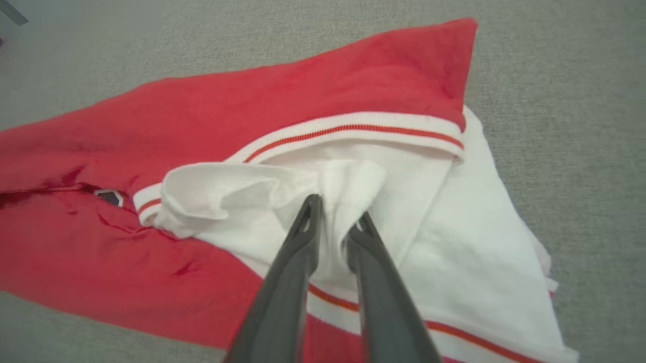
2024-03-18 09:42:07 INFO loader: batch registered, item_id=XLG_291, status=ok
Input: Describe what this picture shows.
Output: A gripper's two dark fingers are at a crumpled red and white piece of fabric lying on a grey surface.
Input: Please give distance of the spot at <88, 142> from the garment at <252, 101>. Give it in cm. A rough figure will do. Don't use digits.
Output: twelve centimetres
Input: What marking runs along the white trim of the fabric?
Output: A thin red stripe
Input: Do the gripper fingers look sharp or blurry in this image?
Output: Blurry
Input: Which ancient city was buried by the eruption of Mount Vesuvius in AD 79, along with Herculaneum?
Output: Pompeii
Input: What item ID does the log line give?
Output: XLG_291
